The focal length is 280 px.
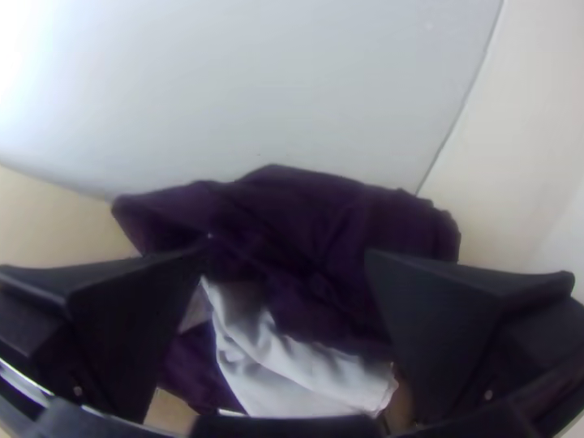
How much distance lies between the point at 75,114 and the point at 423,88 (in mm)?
706

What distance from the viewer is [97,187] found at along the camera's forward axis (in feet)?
1.639

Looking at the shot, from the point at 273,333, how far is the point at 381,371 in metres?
0.082

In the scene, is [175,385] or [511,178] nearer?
[175,385]

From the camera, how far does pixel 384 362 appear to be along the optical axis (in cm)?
16.6

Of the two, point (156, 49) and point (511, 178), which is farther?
point (511, 178)

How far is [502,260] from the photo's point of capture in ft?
1.411

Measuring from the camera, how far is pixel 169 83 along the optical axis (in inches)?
15.91

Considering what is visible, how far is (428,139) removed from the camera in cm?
55.4

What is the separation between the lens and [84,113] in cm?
40.0

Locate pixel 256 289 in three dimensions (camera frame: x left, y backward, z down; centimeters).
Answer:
(2.3, -18.0, 4.7)

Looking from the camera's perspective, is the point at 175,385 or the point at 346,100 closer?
the point at 175,385

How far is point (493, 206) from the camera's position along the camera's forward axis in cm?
46.2

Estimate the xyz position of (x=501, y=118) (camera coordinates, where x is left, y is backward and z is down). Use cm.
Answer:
(-44.3, -43.3, -19.5)

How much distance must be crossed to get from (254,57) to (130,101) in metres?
0.238

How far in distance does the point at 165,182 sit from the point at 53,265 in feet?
0.954

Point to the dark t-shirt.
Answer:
[318, 212]

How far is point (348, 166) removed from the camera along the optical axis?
562mm
